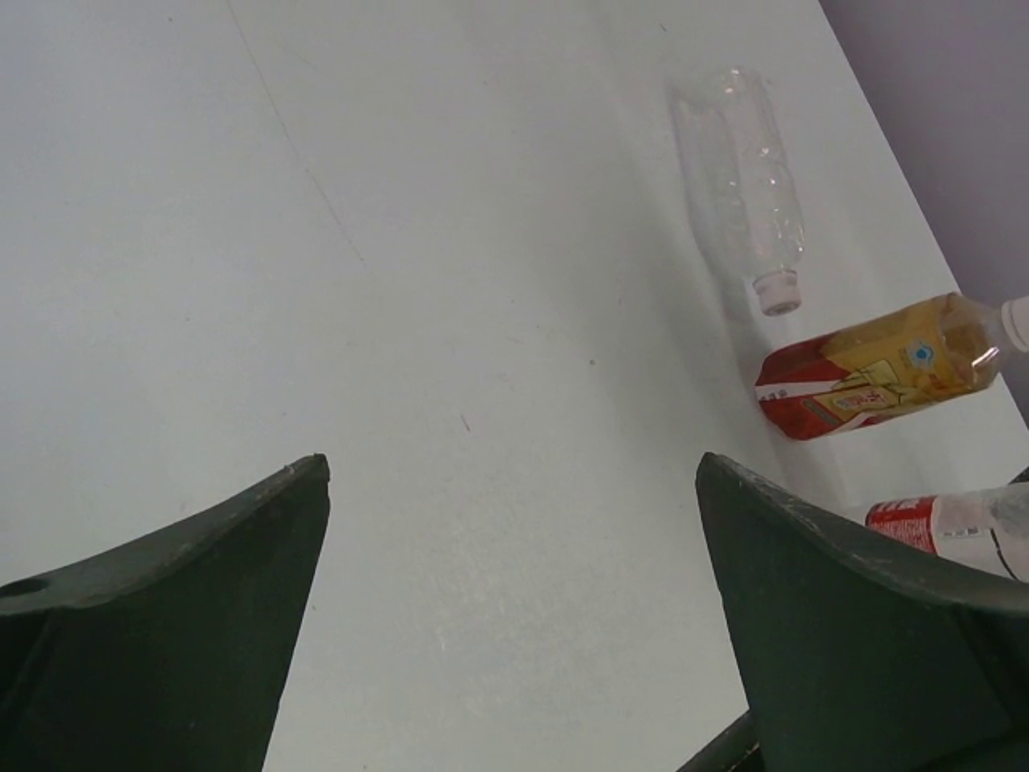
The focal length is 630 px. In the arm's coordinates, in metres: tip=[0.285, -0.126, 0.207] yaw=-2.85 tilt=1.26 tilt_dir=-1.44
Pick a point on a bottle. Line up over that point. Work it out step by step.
Bottle: pixel (938, 349)
Spot straight below the gripper: (347, 543)
Error right in the picture ≈ 0.321 m
Error up in the picture ≈ 0.114 m
Picture right, in the arm's axes = (cos(yaw), sin(yaw)) = (cos(-2.85), sin(-2.85)) = (-0.958, -0.287)
Picture up, in the arm's axes = (-sin(yaw), cos(yaw)) = (0.287, -0.958)
Move = error right × picture right + error up × picture up = 0.321 × (-0.958, -0.287) + 0.114 × (0.287, -0.958) = (-0.275, -0.201) m
New position = tip + move = (0.285, -0.126) + (-0.275, -0.201) = (0.010, -0.327) m
Length of the move = √((-0.275)² + (-0.201)²) = 0.341 m
Already lined up (within 0.02 m)? 0.341 ≥ 0.02, so no
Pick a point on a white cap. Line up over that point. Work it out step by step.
White cap: pixel (777, 290)
Spot straight below the gripper: (347, 543)
Error right in the picture ≈ 0.298 m
Error up in the picture ≈ 0.193 m
Picture right, in the arm's axes = (cos(yaw), sin(yaw)) = (cos(-2.85), sin(-2.85)) = (-0.958, -0.287)
Picture up, in the arm's axes = (-sin(yaw), cos(yaw)) = (0.287, -0.958)
Move = error right × picture right + error up × picture up = 0.298 × (-0.958, -0.287) + 0.193 × (0.287, -0.958) = (-0.230, -0.270) m
New position = tip + move = (0.285, -0.126) + (-0.230, -0.270) = (0.055, -0.396) m
Length of the move = √((-0.230)² + (-0.270)²) = 0.355 m
Already lined up (within 0.02 m)? 0.355 ≥ 0.02, so no
